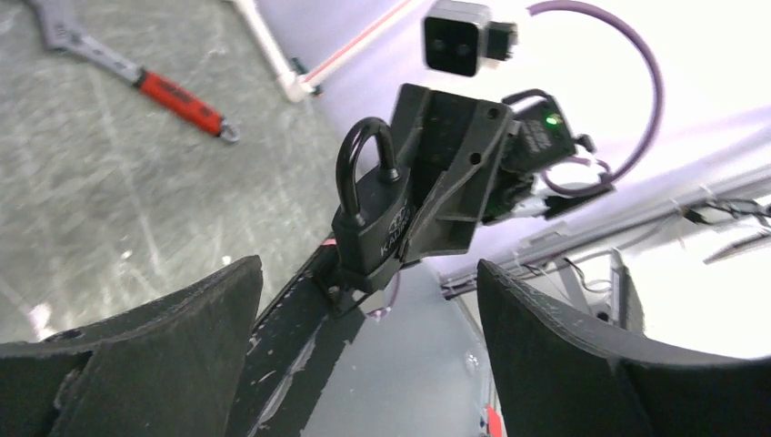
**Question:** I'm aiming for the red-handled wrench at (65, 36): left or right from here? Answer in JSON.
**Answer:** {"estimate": "left"}

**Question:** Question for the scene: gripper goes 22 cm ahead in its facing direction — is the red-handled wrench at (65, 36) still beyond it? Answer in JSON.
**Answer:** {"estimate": true}

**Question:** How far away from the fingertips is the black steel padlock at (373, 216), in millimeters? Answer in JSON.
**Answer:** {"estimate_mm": 43}

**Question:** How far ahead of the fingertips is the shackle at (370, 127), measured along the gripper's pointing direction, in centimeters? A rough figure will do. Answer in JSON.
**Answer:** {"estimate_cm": 6}

